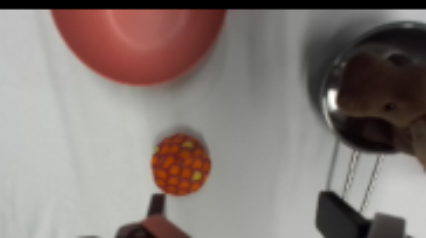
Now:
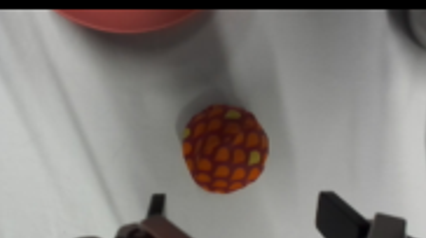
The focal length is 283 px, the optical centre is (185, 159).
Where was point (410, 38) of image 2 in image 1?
[319, 115]
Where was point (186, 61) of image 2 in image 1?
[166, 101]
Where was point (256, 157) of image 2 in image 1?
[198, 175]
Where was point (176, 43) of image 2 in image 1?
[161, 87]
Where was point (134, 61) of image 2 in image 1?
[131, 94]
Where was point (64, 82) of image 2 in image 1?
[80, 98]
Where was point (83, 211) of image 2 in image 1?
[76, 188]
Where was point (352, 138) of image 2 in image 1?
[272, 174]
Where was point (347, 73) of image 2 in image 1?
[274, 130]
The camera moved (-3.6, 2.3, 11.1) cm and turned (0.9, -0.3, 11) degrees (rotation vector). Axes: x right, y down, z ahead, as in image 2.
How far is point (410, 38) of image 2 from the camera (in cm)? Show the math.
Match in image 1: (319, 115)
Lens distortion: small
With the camera's turn undone = (319, 115) rotated by (-0.9, 0.3, -11) degrees = (310, 95)
Shift in x = 310 - 410 = -100 px
Pixels from centre = 310 - 185 = 125 px
Depth = (focal length * move right - pixels from centre * move ahead) / shift = (283 * (-3.6) - 125 * 11.1) / (-100) = (-1018.8 - 1387.5) / (-100) = -2406.3 / (-100) = 24.1 cm
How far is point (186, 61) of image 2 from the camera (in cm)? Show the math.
Match in image 1: (166, 101)
Lens distortion: small
With the camera's turn undone = (166, 101) rotated by (-0.9, 0.3, -11) degrees = (157, 110)
Shift in y = 110 - 61 = 49 px
Pixels from centre = 110 - 159 = -49 px
Depth = (focal length * move down - pixels from centre * move ahead) / shift = (283 * 2.3 - (-49) * 11.1) / 49 = (650.9 - (-543.9)) / 49 = 1194.8 / 49 = 24.4 cm
